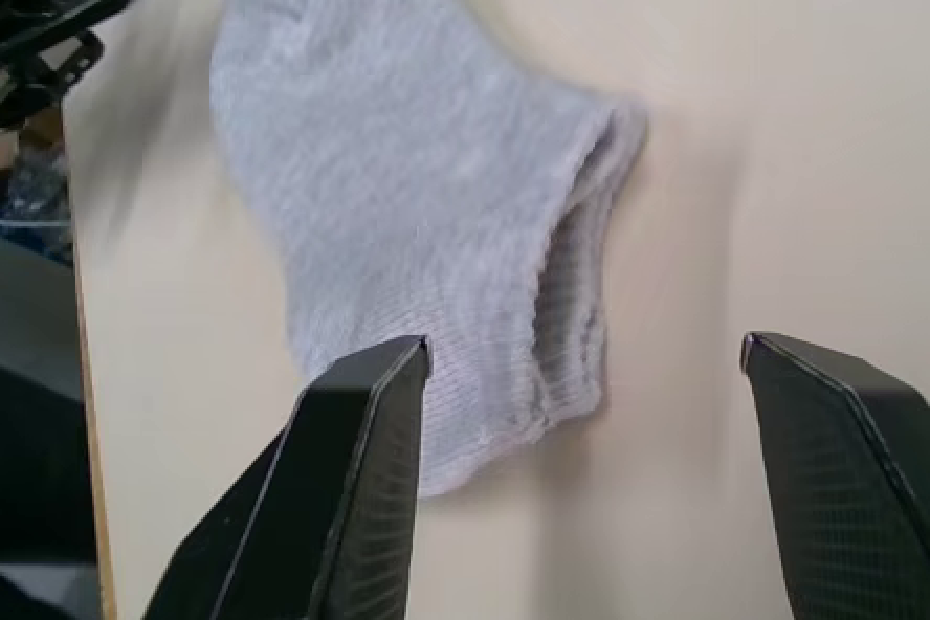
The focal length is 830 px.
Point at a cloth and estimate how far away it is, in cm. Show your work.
Position in the image: (430, 183)
Opposite edges: (303, 370), (503, 56)
Size in the image = sqrt((503 - 303)^2 + (370 - 56)^2) = 372 px
Real size: about 8.5 cm
Depth = focal length * real size / size in the image = 830 * 8.5 / 372 = 19.0 cm
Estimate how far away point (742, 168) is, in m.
0.16
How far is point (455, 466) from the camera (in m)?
0.15
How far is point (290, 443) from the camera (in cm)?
7.0
